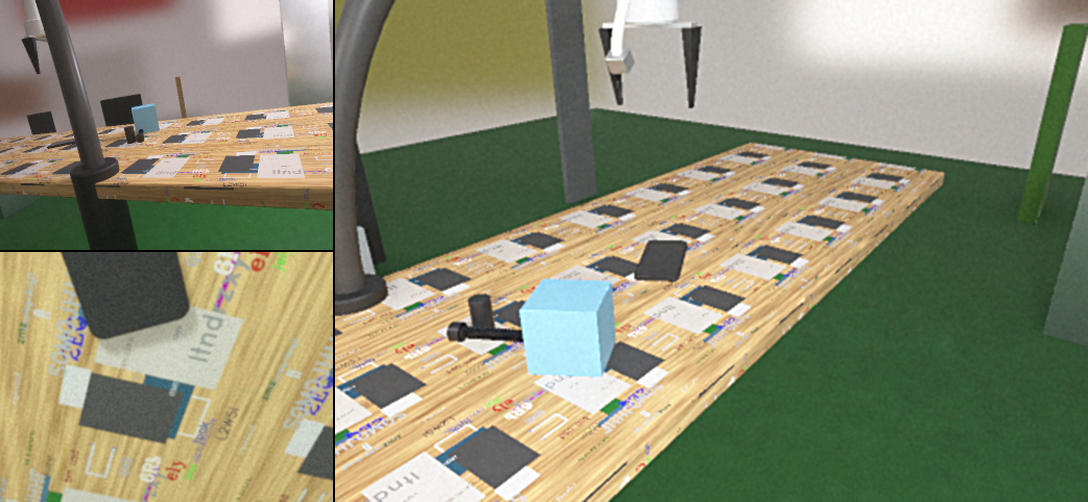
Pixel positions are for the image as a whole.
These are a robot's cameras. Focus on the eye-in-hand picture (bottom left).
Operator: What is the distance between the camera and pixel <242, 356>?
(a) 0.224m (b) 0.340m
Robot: b
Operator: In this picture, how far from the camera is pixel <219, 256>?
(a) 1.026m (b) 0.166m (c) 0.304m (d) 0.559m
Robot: c
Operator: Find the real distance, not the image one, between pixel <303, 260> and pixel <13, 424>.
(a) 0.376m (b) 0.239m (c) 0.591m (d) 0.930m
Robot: b
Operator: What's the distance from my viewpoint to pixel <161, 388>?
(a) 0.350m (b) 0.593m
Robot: a
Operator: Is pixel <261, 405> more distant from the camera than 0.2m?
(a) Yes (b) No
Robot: a
